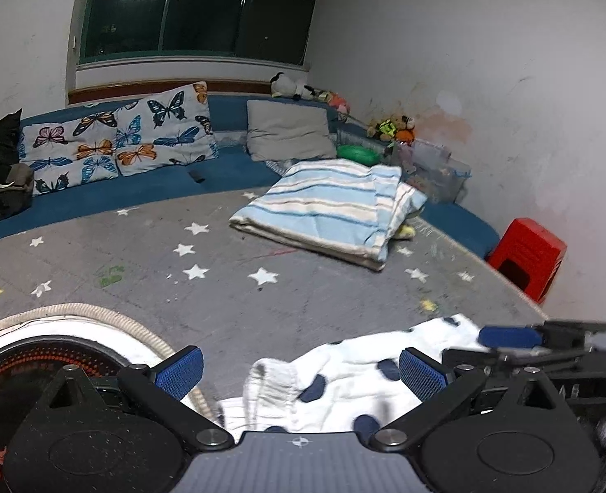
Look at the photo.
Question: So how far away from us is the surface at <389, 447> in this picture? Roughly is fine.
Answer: 0.05 m

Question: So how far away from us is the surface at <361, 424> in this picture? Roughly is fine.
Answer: 0.15 m

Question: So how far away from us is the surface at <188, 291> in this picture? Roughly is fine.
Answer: 0.28 m

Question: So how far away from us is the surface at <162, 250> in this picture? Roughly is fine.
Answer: 0.33 m

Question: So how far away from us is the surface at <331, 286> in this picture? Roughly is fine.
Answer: 0.32 m

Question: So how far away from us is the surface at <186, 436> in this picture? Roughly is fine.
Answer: 0.06 m

